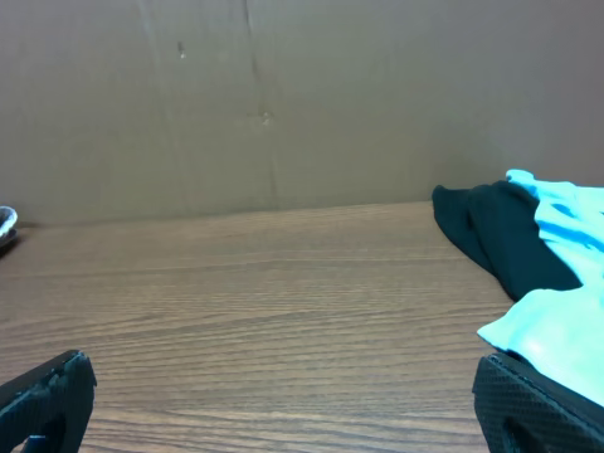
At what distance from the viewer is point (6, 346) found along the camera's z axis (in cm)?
40.8

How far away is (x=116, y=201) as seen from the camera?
66.9 cm

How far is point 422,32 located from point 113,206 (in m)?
0.542

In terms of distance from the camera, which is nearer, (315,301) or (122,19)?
(315,301)

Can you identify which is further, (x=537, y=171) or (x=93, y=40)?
(x=537, y=171)

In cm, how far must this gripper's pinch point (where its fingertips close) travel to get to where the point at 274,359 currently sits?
27.6

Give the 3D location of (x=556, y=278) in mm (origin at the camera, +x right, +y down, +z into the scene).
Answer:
(233, 48, 383)

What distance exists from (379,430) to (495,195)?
0.343 metres

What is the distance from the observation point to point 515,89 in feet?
1.865

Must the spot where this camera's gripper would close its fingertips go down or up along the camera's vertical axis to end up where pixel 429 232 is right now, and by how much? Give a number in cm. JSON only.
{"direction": "up", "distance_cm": 2.7}

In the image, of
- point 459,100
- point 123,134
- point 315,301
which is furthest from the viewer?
point 123,134

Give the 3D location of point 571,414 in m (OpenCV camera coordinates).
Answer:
(0.043, 0.030, 0.067)

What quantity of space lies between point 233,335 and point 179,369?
5.9 centimetres

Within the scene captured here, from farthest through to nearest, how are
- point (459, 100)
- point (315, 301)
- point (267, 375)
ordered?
point (459, 100), point (315, 301), point (267, 375)

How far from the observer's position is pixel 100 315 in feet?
1.450

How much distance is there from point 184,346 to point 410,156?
41.9 centimetres

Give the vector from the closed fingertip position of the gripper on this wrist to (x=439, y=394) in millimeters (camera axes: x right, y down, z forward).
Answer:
(107, 91, 215)

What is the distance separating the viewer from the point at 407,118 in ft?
1.939

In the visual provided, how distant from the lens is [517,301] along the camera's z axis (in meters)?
0.383

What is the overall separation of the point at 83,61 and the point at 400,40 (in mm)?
447

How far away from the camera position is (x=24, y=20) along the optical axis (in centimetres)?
54.9

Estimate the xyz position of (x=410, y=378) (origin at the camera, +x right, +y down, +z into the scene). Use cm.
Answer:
(8.5, 12.0, 32.5)

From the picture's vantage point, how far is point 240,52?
0.559 metres

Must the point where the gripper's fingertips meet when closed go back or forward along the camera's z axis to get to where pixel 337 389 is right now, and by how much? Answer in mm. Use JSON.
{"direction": "forward", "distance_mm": 227}

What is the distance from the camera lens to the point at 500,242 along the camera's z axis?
1.441 feet

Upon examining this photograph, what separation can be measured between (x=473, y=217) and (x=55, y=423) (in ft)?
1.597

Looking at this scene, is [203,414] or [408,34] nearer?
[203,414]
